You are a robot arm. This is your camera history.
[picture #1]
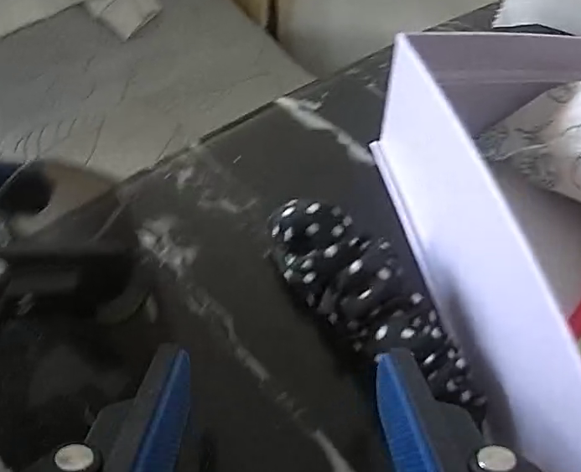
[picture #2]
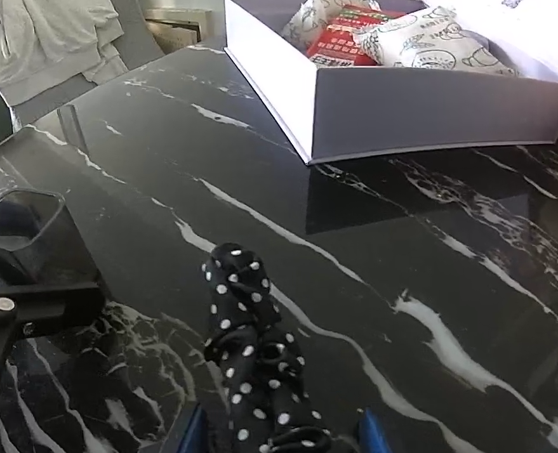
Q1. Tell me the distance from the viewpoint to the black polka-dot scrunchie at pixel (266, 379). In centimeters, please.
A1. 11 cm.

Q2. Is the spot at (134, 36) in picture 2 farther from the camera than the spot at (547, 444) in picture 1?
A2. Yes.

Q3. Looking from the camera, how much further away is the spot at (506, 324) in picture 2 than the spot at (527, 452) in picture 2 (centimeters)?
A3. 4 cm.

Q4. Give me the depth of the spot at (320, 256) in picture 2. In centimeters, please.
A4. 17 cm.

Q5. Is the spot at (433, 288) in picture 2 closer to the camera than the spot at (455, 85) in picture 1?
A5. Yes.

